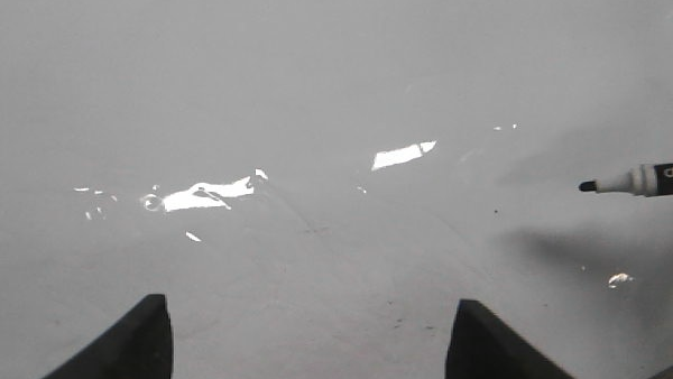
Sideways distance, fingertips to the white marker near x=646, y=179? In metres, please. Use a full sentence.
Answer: To line the gripper up with the white marker near x=646, y=179, it needs to move 0.141 m right.
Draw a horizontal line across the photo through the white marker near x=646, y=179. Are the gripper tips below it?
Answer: Yes.
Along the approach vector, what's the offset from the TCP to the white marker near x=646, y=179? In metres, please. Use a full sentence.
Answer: Along the gripper's pointing direction, the white marker near x=646, y=179 lies ahead of the fingertips by 0.120 m.
